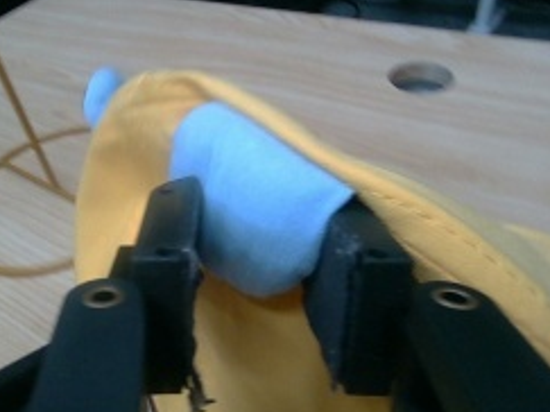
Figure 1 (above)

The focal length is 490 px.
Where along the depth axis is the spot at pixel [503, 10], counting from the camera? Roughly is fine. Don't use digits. one hundred seventy-seven centimetres
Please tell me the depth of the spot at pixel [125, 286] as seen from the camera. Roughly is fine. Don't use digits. seven centimetres
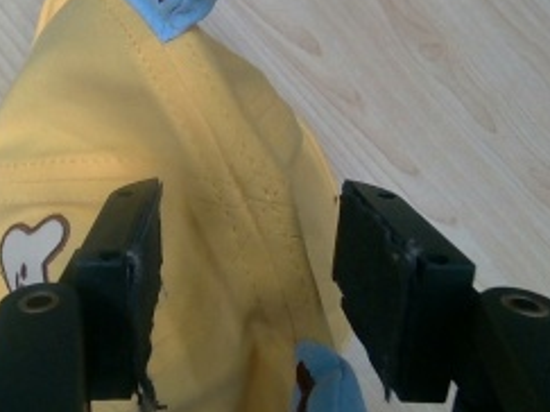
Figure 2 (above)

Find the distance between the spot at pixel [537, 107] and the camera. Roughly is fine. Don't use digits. thirty-two centimetres
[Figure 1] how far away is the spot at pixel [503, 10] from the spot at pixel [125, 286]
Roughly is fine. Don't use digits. one hundred ninety-eight centimetres
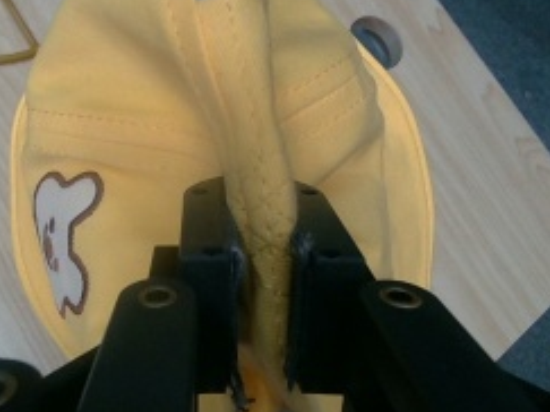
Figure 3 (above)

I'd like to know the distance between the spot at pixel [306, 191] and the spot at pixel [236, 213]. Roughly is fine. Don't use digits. two centimetres
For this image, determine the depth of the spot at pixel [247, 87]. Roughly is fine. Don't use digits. nine centimetres
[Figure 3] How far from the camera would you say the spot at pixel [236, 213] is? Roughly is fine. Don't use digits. ten centimetres
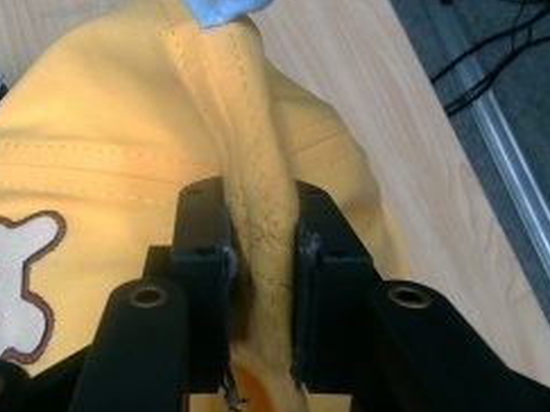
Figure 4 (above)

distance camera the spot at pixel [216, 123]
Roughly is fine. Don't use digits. ten centimetres
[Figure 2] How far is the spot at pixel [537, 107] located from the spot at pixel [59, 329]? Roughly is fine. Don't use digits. thirty-two centimetres
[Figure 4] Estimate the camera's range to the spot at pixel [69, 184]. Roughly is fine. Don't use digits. twelve centimetres
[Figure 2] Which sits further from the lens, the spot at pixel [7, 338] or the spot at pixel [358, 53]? the spot at pixel [358, 53]
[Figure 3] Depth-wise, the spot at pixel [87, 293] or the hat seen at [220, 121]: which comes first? the hat seen at [220, 121]
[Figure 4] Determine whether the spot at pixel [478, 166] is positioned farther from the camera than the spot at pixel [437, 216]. yes
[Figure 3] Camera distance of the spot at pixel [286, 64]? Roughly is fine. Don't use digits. thirteen centimetres
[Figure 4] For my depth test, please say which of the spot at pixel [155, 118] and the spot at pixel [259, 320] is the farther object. the spot at pixel [155, 118]
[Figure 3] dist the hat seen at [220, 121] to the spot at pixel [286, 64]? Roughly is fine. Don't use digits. four centimetres
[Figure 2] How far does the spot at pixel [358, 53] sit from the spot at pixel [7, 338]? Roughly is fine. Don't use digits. twenty-six centimetres
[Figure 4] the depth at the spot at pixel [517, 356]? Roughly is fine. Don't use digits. forty-five centimetres
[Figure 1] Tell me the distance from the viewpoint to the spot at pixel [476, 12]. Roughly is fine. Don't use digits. one hundred seventy-nine centimetres
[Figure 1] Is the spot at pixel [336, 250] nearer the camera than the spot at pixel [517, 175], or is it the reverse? the spot at pixel [336, 250]
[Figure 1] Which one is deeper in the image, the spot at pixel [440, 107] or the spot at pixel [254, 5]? the spot at pixel [254, 5]
